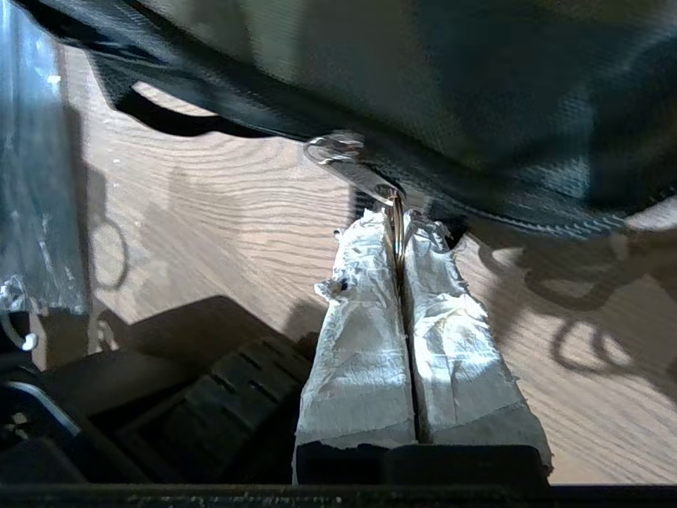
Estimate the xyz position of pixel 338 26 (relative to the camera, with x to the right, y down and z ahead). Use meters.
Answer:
(0.000, -0.056, 0.112)

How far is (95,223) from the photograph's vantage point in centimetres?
53.7

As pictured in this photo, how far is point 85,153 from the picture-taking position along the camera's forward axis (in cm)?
50.9

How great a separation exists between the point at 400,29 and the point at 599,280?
213 millimetres

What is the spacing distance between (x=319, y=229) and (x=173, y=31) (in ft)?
0.754

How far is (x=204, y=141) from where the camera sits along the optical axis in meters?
0.406

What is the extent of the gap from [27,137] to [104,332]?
247mm

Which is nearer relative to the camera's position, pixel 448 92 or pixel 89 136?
pixel 448 92

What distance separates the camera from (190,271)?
0.460m

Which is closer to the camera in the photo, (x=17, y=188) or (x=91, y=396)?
(x=91, y=396)

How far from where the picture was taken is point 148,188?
0.465 metres

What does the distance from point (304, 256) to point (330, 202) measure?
5.4 centimetres

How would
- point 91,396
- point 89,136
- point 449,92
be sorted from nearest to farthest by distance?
point 449,92 → point 91,396 → point 89,136

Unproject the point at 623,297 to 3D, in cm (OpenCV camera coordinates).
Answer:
(16.2, 2.5, 25.0)

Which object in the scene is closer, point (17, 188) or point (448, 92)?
point (448, 92)

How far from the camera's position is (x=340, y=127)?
0.383ft

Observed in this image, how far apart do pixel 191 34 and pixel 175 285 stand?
38.1 cm

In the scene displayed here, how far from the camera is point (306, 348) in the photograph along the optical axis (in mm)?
399

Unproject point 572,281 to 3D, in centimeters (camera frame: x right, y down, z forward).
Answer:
(13.9, 1.6, 26.3)

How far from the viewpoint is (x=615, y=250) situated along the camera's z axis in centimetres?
24.6

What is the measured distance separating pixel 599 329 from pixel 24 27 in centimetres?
58.2

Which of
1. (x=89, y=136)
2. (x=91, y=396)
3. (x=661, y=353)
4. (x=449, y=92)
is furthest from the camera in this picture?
(x=89, y=136)

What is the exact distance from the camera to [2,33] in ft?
1.508
